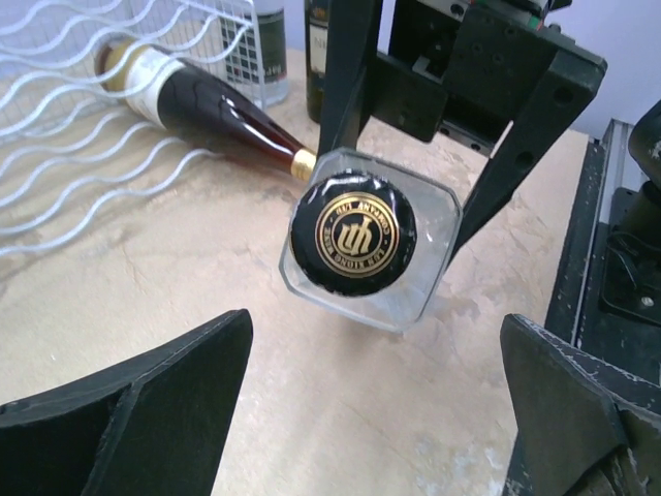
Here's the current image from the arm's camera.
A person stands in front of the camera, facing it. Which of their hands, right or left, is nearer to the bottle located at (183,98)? Right
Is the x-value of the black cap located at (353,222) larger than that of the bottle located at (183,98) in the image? Yes
